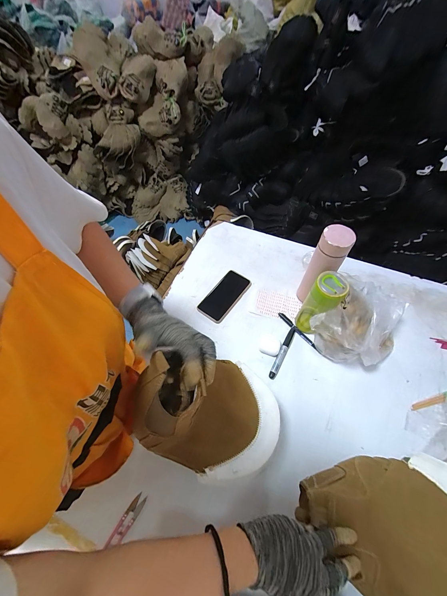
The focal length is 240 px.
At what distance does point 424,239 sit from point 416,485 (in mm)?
1361

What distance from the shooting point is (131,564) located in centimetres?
23.8

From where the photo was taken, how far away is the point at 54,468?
0.732ft

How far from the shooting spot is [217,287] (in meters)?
0.702

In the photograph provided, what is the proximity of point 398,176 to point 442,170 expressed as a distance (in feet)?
0.576

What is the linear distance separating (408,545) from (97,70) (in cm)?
247.3

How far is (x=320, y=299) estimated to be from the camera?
49.3 centimetres

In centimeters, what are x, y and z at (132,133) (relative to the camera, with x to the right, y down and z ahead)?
(-64.7, -116.5, 168.7)

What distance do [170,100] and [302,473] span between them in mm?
2052

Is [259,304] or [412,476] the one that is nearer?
[412,476]

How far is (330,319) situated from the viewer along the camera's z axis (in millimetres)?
463

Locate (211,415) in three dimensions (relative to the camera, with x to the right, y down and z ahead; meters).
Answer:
(-0.020, 0.195, 0.394)

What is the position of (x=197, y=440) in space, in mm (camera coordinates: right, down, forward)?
(-42, 228, 380)

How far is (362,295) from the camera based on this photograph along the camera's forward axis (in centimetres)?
59.0

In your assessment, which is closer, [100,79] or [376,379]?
[376,379]

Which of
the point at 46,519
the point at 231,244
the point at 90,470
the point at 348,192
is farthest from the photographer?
the point at 348,192

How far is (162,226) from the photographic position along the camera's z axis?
176.8 cm

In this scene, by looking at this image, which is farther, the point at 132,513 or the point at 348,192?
the point at 348,192

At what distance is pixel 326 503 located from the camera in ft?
1.254

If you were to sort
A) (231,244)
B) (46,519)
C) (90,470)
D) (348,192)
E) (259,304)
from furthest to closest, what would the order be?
(348,192) > (231,244) > (259,304) > (90,470) > (46,519)

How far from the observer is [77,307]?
251 mm

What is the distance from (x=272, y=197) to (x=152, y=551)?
63.40 inches

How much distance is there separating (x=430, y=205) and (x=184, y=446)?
1615 millimetres
